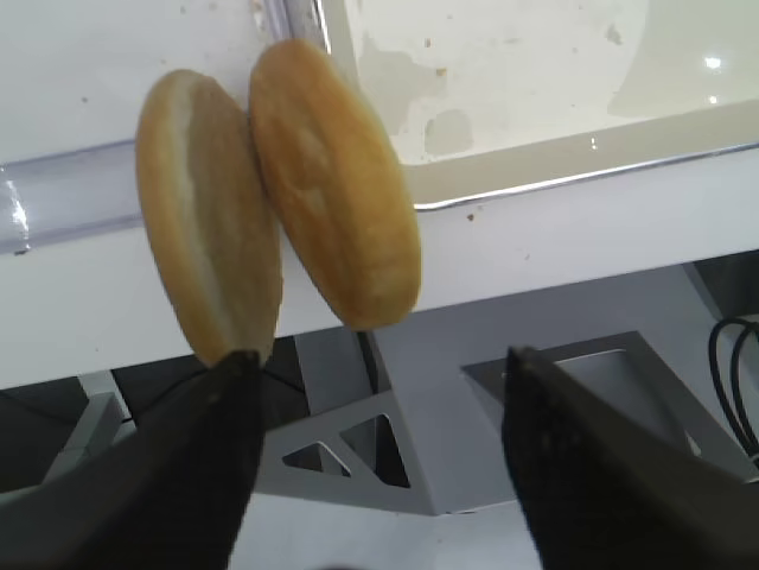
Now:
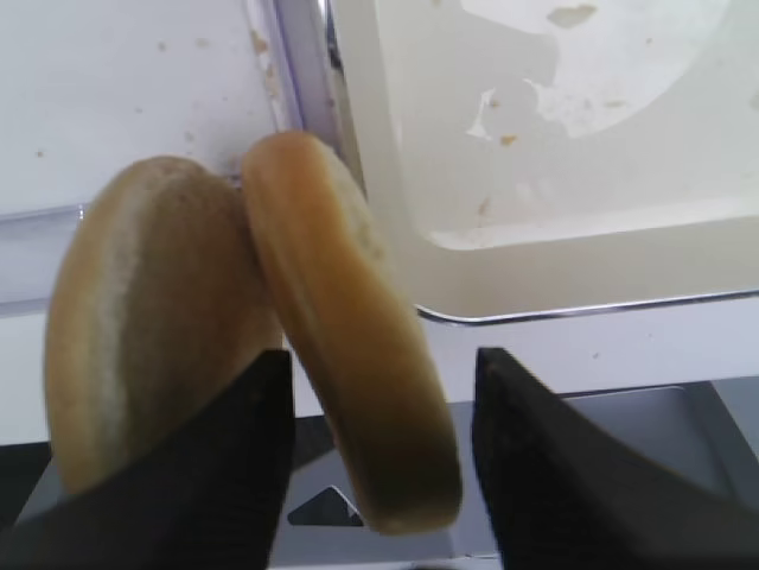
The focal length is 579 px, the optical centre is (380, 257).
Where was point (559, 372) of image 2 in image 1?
[500, 273]
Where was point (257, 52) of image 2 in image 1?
[253, 12]
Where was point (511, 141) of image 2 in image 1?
[443, 73]
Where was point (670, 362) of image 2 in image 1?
[584, 258]
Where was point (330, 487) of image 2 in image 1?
[316, 443]
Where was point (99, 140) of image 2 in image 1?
[132, 88]
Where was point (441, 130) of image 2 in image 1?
[391, 66]
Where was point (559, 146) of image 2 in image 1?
[477, 75]
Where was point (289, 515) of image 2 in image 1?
[283, 458]
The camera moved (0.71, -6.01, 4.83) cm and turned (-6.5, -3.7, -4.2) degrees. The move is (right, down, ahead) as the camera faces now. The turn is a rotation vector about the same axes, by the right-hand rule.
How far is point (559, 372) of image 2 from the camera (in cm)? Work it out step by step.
In image 1: (500, 273)
Lens distortion: small
Without the rotation = (500, 273) rotated by (6.5, 3.7, 4.2) degrees = (541, 217)
Shift in y = 217 − 372 = -155 px
Pixels from centre = 217 − 257 = -40 px
Depth = (focal length × move down − pixels from centre × move ahead) / shift = (579 × (-6.01) − (-40) × 4.83) / (-155) = (-3479.79 − (-193.2)) / (-155) = -3286.59 / (-155) = 21.2 cm
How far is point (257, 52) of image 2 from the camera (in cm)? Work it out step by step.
In image 1: (253, 12)
Lens distortion: small
Without the rotation = (253, 12) rotated by (6.5, 3.7, 4.2) degrees = (307, -74)
Shift in y = -74 − 52 = -126 px
Pixels from centre = -74 − 257 = -331 px
Depth = (focal length × move down − pixels from centre × move ahead) / shift = (579 × (-6.01) − (-331) × 4.83) / (-126) = (-3479.79 − (-1598.73)) / (-126) = -1881.06 / (-126) = 14.9 cm
